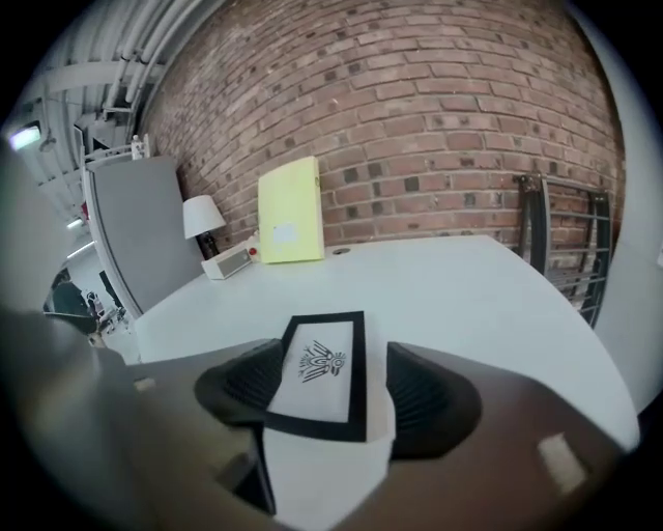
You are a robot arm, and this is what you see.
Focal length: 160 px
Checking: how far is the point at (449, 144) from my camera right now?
approximately 310 millimeters

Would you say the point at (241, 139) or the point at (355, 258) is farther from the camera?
the point at (241, 139)

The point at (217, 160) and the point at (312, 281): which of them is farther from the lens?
the point at (217, 160)

